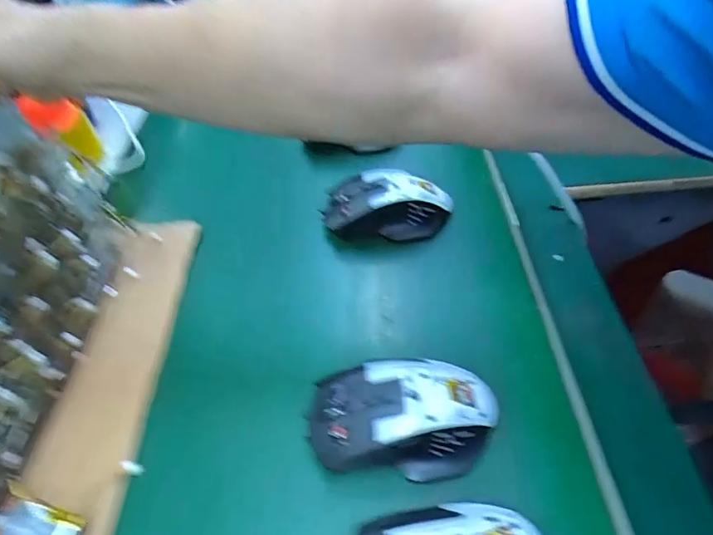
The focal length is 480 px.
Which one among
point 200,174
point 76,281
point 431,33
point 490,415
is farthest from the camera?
point 200,174

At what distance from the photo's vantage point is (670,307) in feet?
3.74

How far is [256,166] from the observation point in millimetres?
534

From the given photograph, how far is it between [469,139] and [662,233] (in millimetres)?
364

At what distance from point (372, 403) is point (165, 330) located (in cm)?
19.6

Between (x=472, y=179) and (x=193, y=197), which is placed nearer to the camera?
(x=472, y=179)

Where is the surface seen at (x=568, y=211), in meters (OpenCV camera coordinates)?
(0.188, -0.049, 0.411)

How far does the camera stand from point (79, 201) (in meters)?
0.39

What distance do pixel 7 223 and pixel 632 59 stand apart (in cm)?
35.7

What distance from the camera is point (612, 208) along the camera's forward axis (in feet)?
1.53

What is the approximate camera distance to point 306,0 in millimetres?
236

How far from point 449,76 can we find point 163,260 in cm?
30.2

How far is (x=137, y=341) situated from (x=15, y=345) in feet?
0.28

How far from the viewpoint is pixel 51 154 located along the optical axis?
36.8 cm

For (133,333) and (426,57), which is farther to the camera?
(133,333)

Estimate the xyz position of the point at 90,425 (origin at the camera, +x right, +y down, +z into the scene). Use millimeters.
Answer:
(-180, 107, 341)

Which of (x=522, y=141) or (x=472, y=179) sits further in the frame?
(x=472, y=179)

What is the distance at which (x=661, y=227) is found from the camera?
0.49 m

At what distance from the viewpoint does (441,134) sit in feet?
0.85

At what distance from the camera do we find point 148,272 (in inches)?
16.69

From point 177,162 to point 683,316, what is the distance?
119.6 cm

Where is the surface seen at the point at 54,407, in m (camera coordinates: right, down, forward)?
(-0.205, 0.096, 0.346)

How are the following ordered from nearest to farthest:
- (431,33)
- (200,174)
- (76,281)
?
1. (431,33)
2. (76,281)
3. (200,174)
